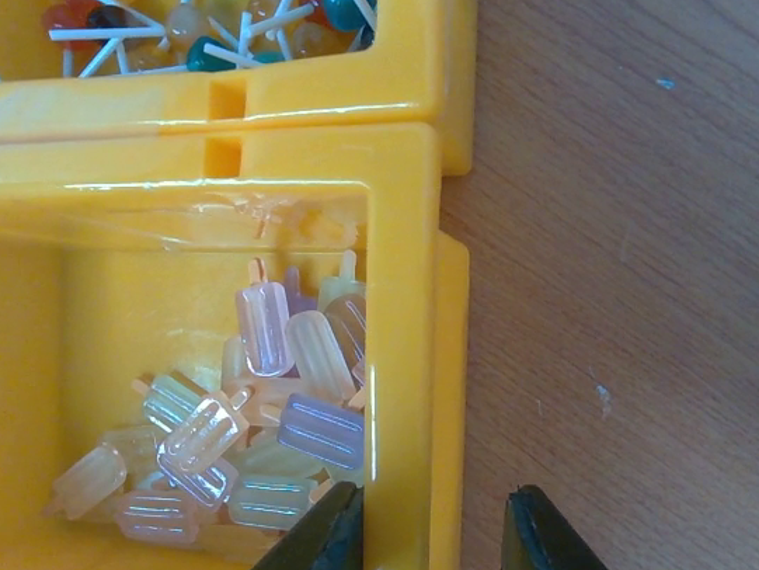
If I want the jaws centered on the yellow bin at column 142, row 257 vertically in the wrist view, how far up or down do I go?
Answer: 13 mm up
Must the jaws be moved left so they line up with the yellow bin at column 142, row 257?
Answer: yes
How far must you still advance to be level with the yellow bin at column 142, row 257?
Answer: roughly 97 mm
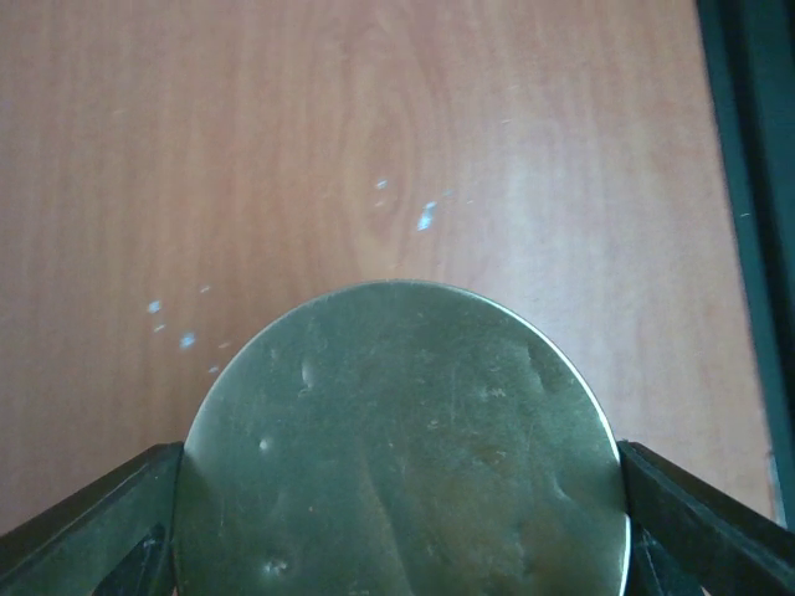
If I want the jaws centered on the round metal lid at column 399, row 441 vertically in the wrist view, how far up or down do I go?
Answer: 11 mm up
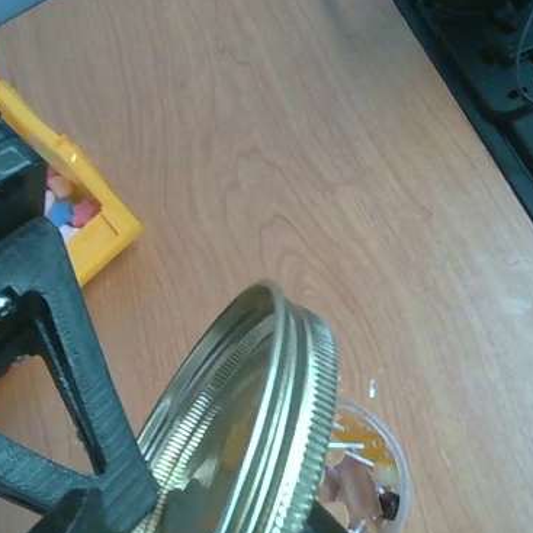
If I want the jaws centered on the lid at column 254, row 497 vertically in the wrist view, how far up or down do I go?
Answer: 13 mm up
